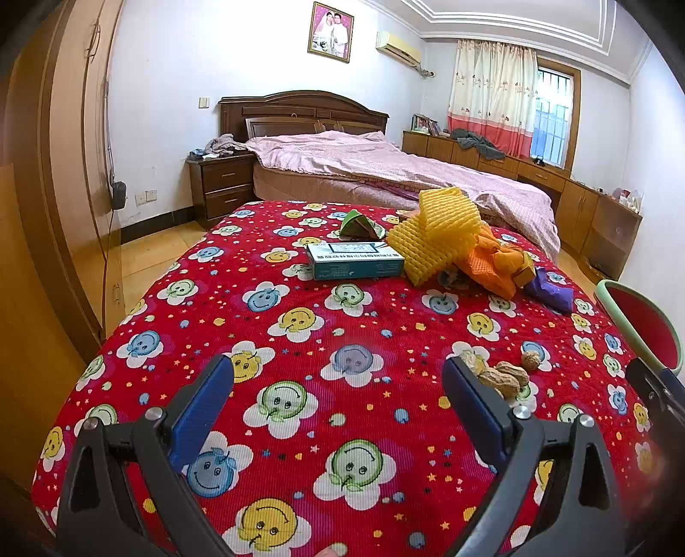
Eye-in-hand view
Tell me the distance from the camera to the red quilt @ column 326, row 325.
~19.9 centimeters.
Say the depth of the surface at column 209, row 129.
~160.1 centimeters.
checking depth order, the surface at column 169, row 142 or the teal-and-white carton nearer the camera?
The teal-and-white carton.
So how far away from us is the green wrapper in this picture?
~33.7 centimeters.
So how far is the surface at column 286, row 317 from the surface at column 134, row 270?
~156.3 centimeters.
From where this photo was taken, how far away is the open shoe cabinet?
I'd need a view that shows the open shoe cabinet, and this one doesn't.
